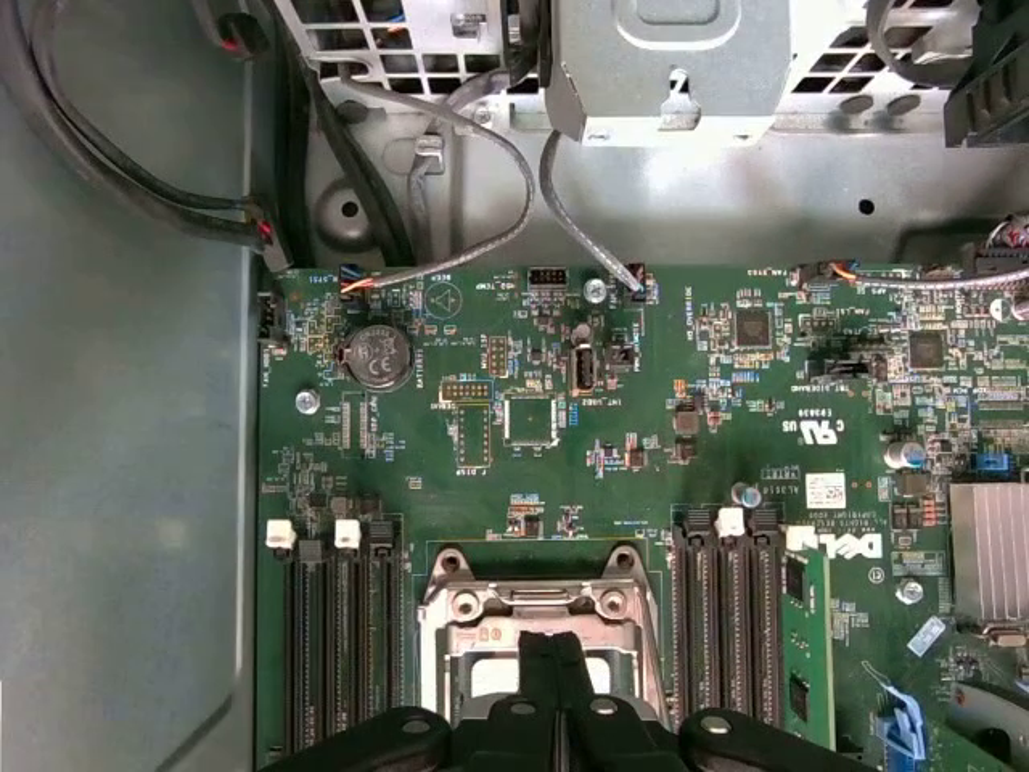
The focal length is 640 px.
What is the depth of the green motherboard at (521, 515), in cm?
20.9
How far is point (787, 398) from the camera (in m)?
0.208
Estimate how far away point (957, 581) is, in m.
0.202
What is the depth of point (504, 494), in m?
0.206
